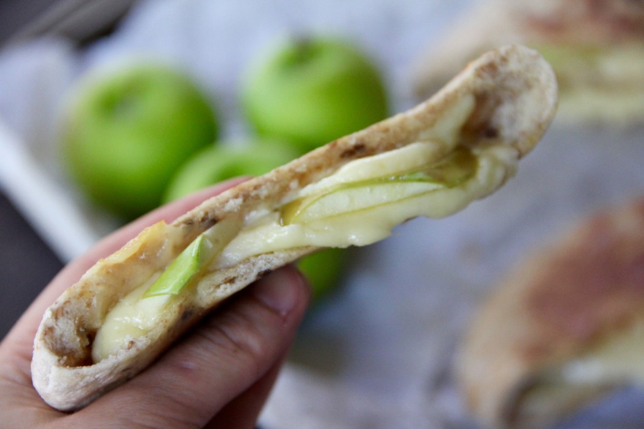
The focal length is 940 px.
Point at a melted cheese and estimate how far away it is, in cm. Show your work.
Location: (337, 221)
Opposite edges: (99, 330), (510, 147)
Size in the image = √((510 − 99)² + (330 − 147)²) = 450 px
Actual size ≈ 11.2 cm
Distance = focal length × actual size ÷ size in the image = 940 × 11.2 ÷ 450 = 23.4 cm
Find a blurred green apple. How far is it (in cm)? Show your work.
Location: (133, 134)
Opposite edges: (80, 188), (187, 77)
Size in the image = √((187 − 80)² + (188 − 77)²) = 154 px
Actual size ≈ 6.9 cm
Distance = focal length × actual size ÷ size in the image = 940 × 6.9 ÷ 154 = 42.1 cm
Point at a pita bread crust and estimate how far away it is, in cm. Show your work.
Location: (112, 277)
Opposite edges: (31, 366), (541, 61)
Size in the image = √((541 − 31)² + (366 − 61)²) = 594 px
Actual size ≈ 14.7 cm
Distance = focal length × actual size ÷ size in the image = 940 × 14.7 ÷ 594 = 23.3 cm
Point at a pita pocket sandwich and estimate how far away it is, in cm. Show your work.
Location: (294, 223)
Opposite edges: (31, 366), (553, 80)
Size in the image = √((553 − 31)² + (366 − 80)²) = 595 px
Actual size ≈ 14.8 cm
Distance = focal length × actual size ÷ size in the image = 940 × 14.8 ÷ 595 = 23.4 cm
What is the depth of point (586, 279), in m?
0.36
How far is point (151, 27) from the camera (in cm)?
53.4
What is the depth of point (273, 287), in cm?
26.8
